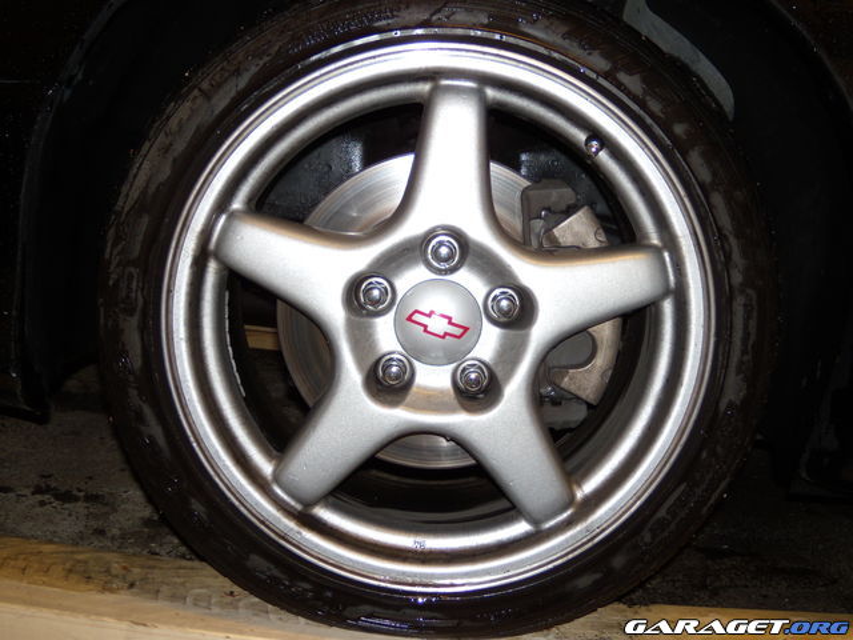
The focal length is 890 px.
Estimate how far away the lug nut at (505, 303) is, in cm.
78.5
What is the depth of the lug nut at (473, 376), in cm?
79.2
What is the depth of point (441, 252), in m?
0.767
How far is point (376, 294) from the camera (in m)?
0.770
